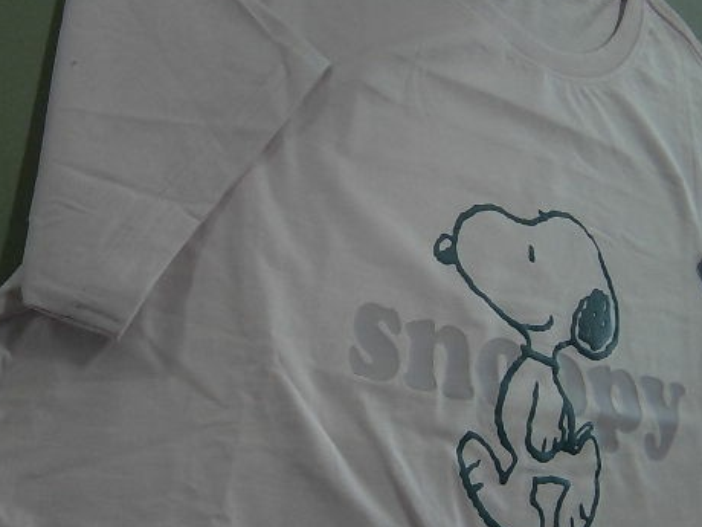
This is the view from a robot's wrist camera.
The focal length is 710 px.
From the lens, the surface at (x=637, y=199) is about 43.2cm away.
The surface at (x=22, y=483) appears at a camera distance of 23.3cm.
Looking through the camera, the surface at (x=156, y=486) is about 25.4cm away.
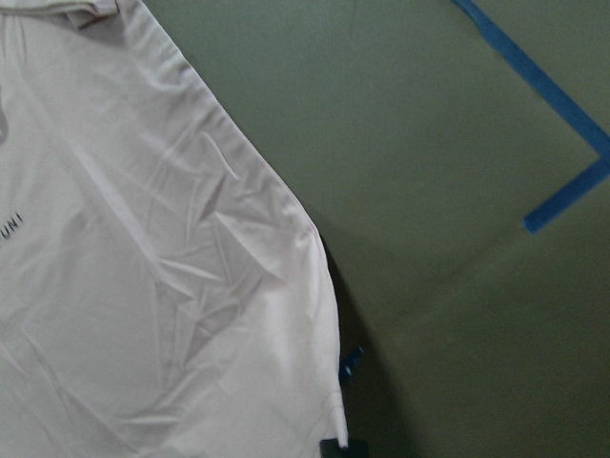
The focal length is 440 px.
From the lens, the surface at (x=286, y=74) is about 30.4cm away.
The surface at (x=230, y=217) appears at a camera distance of 30.3cm.
Looking through the camera, the surface at (x=183, y=156) is about 32.0cm away.
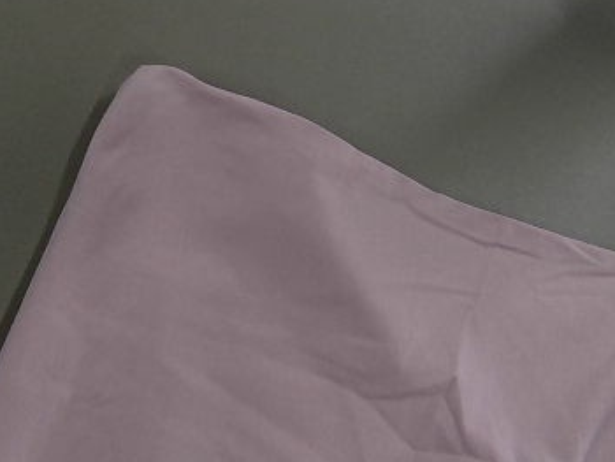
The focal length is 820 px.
From the lens, the surface at (x=564, y=58) is about 42.8cm away.
The surface at (x=475, y=418) appears at a camera distance of 34.9cm.
Looking through the camera, the surface at (x=378, y=118) is about 37.6cm away.
